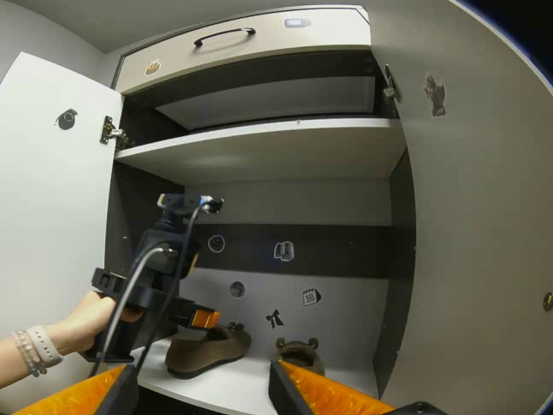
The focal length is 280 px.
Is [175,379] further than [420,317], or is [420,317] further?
[175,379]

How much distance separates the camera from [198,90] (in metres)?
0.488

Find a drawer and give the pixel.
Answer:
[250, 39]

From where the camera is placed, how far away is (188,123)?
0.671m

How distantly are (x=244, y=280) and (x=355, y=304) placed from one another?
0.875ft

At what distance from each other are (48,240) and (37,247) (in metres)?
0.023

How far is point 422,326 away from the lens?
212 mm

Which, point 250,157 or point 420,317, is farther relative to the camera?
point 250,157

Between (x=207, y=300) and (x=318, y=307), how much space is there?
274mm

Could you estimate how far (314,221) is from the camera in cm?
60.6

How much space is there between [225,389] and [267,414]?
10.1cm

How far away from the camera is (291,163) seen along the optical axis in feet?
1.689

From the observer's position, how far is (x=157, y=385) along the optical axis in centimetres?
31.8

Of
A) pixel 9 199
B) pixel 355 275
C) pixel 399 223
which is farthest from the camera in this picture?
pixel 355 275

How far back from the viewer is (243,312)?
0.592 meters

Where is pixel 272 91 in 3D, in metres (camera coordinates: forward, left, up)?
(0.529, -0.007, 0.277)

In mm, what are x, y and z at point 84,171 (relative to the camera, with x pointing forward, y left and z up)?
(359, 303, 79)

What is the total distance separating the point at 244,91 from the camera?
522 millimetres
